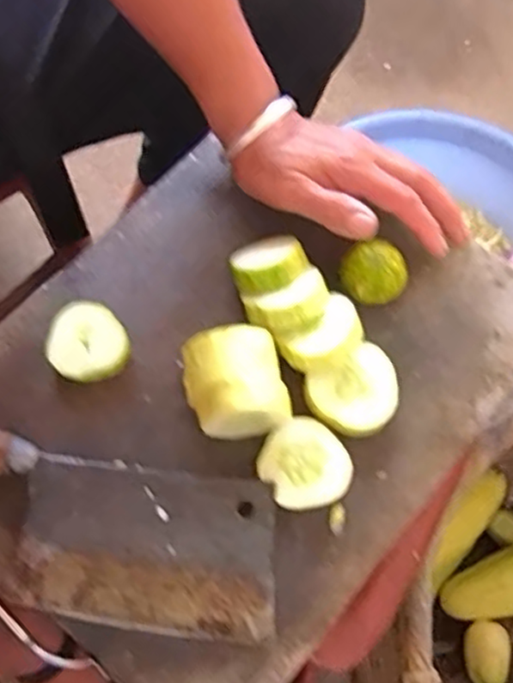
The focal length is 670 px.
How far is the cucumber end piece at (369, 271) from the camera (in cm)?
43.5
